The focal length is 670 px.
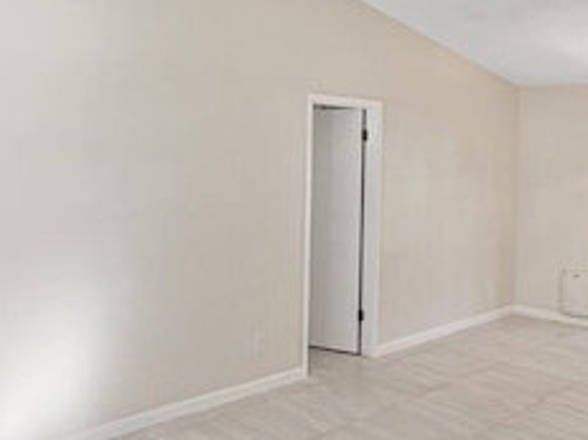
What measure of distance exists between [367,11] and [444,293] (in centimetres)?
260

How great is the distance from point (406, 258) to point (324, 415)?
5.85ft

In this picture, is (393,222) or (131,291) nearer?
(131,291)

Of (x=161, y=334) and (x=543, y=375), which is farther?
(x=543, y=375)

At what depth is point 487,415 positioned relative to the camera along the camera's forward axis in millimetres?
4315

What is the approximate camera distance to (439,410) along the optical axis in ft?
14.4

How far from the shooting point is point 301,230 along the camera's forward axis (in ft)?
15.5

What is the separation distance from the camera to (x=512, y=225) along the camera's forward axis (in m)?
6.93

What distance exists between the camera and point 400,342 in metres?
5.66

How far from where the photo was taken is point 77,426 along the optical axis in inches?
146

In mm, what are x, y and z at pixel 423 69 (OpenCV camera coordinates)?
(1099, -1299, 5603)

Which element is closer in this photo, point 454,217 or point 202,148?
point 202,148

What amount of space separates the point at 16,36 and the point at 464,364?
3928mm

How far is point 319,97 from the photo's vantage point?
15.6ft

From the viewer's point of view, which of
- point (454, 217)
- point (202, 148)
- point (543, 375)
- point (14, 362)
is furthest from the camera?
point (454, 217)

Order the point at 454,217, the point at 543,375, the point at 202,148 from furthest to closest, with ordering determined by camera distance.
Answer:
the point at 454,217
the point at 543,375
the point at 202,148

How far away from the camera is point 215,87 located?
161 inches

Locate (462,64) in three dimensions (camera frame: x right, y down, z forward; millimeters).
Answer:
(1534, -1446, 6034)

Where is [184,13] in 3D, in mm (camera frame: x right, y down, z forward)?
(-656, -1242, 3870)

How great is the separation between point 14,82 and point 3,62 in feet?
0.36

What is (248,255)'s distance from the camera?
4412 millimetres

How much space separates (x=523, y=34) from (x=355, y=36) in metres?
1.39

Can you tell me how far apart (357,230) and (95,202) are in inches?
94.0
